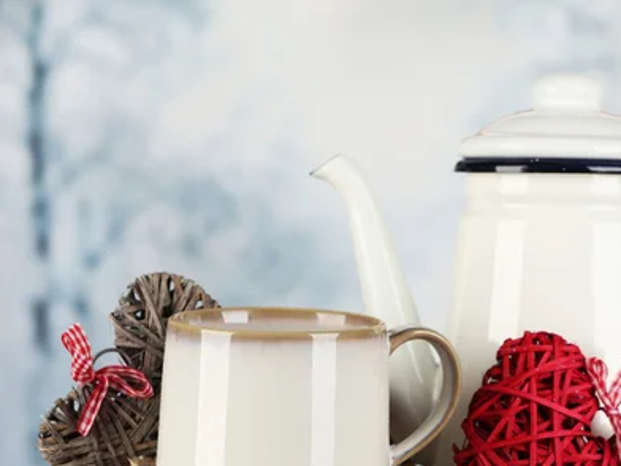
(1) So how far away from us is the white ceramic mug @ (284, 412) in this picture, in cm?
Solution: From where the picture was taken, the white ceramic mug @ (284, 412) is about 84.9 cm away.
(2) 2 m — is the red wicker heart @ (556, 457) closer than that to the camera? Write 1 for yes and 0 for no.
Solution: 1
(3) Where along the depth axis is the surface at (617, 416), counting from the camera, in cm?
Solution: From the lens, the surface at (617, 416) is about 91.3 cm away.
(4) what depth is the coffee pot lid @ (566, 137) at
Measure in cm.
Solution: The coffee pot lid @ (566, 137) sits 94.2 cm from the camera.
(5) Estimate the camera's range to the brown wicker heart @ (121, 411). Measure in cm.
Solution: Looking through the camera, the brown wicker heart @ (121, 411) is about 92.2 cm away.
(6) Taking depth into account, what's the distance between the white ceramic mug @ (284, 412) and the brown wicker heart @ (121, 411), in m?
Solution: The estimated distance from the brown wicker heart @ (121, 411) to the white ceramic mug @ (284, 412) is 0.109 m.
